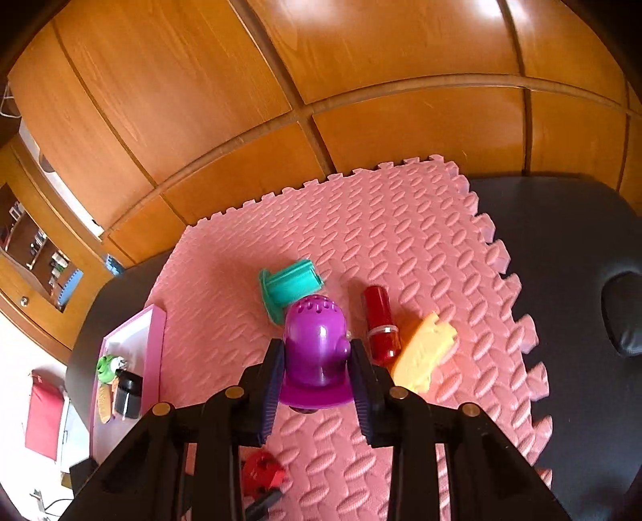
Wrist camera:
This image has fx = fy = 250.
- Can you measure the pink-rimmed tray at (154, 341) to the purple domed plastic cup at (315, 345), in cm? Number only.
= 31.0
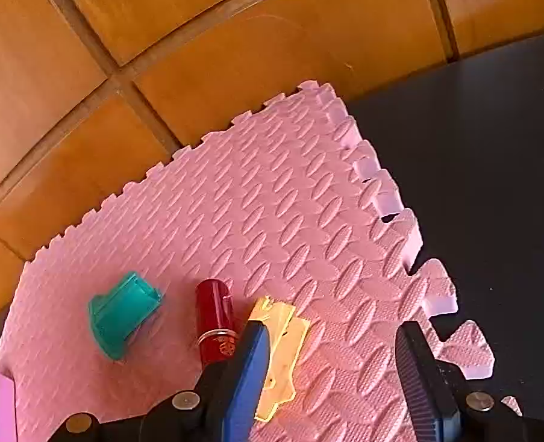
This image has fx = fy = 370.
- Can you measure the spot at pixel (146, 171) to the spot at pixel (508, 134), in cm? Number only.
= 44.7
